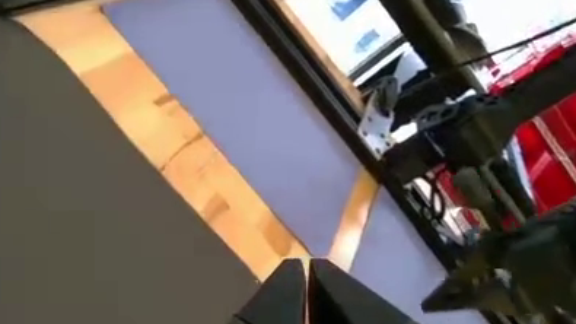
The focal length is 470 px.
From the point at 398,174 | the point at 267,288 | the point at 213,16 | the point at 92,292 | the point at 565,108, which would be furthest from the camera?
the point at 565,108

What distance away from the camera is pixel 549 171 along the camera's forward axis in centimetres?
260.8

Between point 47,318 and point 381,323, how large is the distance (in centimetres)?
21.7

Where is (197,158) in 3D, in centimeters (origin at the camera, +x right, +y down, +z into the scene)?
(-7.6, -0.3, 39.3)

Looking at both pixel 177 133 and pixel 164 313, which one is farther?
pixel 177 133

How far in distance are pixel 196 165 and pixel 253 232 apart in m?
0.074

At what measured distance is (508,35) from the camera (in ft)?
9.465

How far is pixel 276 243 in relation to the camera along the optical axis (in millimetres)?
414

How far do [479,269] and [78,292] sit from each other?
0.316 meters

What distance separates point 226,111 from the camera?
18.25 inches

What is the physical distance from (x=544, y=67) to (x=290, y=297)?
58.2 cm

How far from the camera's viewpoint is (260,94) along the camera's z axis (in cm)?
53.7

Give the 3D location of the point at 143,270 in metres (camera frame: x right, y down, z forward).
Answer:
(-0.092, 0.069, 0.290)

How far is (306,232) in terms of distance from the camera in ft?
1.504

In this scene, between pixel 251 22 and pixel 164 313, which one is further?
pixel 251 22

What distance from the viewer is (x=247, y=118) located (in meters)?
0.486

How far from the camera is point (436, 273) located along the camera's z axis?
2.126ft

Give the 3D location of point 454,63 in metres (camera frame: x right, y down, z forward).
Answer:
(0.315, -0.186, 0.935)

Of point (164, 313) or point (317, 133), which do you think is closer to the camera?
point (164, 313)

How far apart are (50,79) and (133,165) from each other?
0.257 feet

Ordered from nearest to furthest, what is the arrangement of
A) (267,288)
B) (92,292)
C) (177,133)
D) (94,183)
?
(267,288) < (92,292) < (94,183) < (177,133)

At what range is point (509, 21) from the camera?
2875 mm

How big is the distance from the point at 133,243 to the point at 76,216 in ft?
0.131
